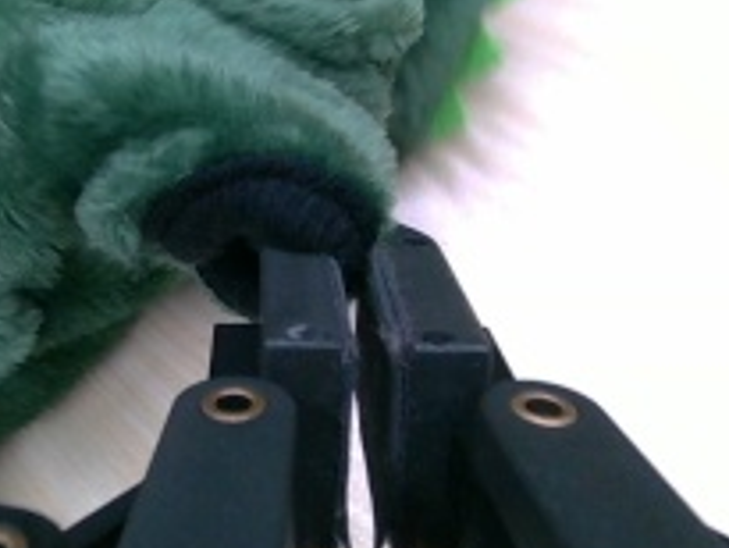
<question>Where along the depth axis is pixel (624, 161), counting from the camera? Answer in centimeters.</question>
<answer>20.5 cm</answer>
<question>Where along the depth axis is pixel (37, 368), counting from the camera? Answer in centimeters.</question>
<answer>16.9 cm</answer>
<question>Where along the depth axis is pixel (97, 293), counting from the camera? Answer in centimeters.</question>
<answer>16.1 cm</answer>
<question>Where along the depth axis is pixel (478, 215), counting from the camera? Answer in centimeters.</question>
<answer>19.7 cm</answer>
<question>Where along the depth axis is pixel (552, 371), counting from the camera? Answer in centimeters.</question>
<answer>17.9 cm</answer>
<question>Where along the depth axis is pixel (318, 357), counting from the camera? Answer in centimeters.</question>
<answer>7.6 cm</answer>
